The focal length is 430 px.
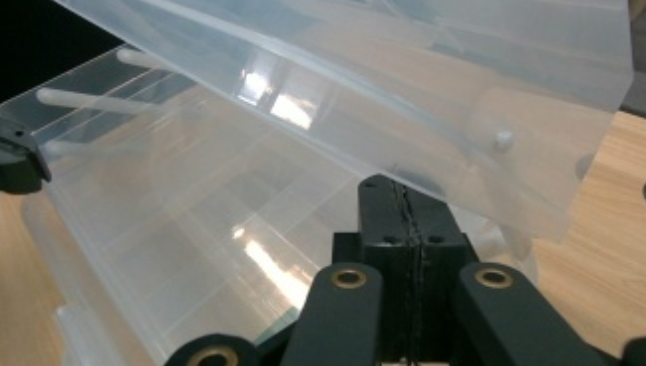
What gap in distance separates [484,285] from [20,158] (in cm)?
18.7

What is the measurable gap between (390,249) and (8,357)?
0.402m

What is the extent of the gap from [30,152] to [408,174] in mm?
170

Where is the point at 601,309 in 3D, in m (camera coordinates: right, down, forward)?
(0.188, 0.086, 0.277)

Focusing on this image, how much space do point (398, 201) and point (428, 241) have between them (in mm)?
23

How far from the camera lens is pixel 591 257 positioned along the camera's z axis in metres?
0.304

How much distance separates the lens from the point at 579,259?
30.6 cm

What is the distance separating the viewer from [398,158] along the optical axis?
0.091m

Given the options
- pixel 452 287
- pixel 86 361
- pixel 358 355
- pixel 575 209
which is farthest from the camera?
pixel 575 209

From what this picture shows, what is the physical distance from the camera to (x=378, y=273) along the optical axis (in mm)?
73

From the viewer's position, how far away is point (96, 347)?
9.07 inches

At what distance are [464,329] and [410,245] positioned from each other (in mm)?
17

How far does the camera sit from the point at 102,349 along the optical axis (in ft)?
0.765

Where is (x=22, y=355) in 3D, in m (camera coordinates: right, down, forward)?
(-0.235, 0.135, 0.358)

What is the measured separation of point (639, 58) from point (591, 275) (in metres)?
1.498

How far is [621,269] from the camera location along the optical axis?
0.293 meters

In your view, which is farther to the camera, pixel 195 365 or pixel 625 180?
pixel 625 180

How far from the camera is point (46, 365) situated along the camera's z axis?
0.346 meters

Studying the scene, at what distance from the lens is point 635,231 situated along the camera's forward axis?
0.311 metres

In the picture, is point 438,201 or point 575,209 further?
point 575,209

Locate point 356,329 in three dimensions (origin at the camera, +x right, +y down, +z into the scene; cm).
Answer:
(0.5, 2.0, 6.0)

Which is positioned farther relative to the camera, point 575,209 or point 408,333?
point 575,209

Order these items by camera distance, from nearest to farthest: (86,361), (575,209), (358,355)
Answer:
(358,355) → (86,361) → (575,209)
